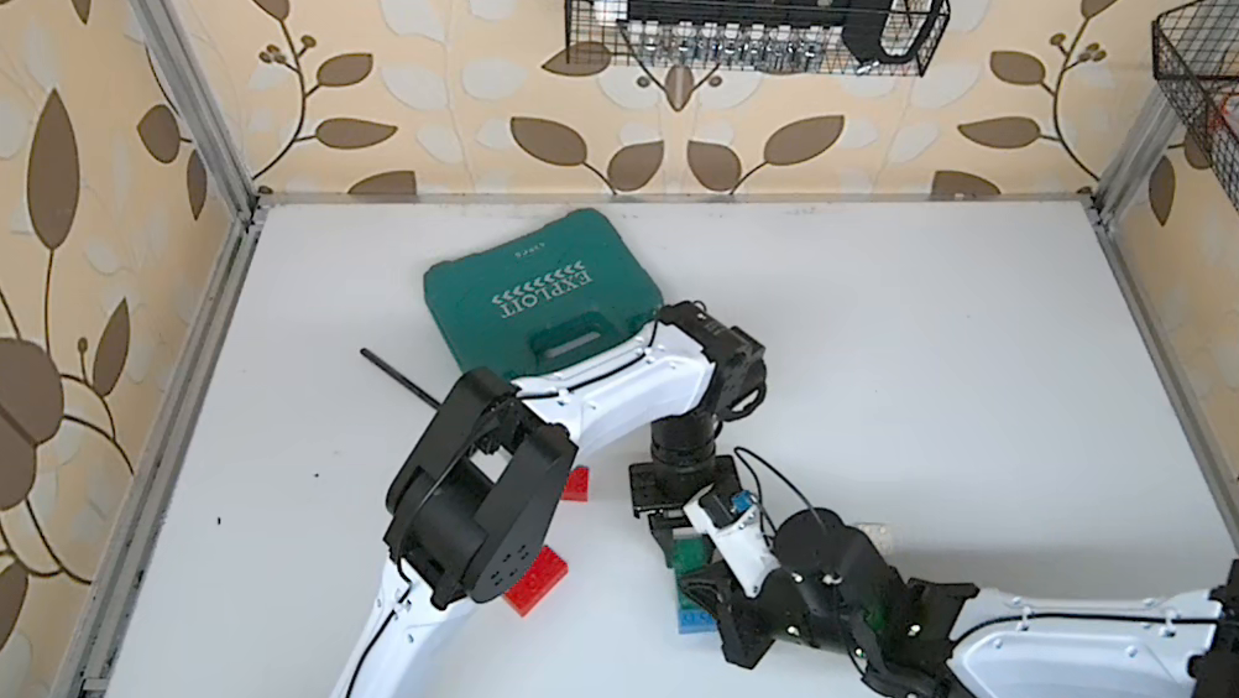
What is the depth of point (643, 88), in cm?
112.5
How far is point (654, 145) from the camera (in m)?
1.20
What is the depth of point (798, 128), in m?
1.17
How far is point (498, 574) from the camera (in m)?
0.58
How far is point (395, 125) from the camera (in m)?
1.17
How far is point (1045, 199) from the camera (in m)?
1.23
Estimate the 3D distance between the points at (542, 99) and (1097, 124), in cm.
70.5
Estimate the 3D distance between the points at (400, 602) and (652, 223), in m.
0.72
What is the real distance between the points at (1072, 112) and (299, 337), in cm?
100.6
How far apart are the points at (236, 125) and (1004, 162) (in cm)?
101.2
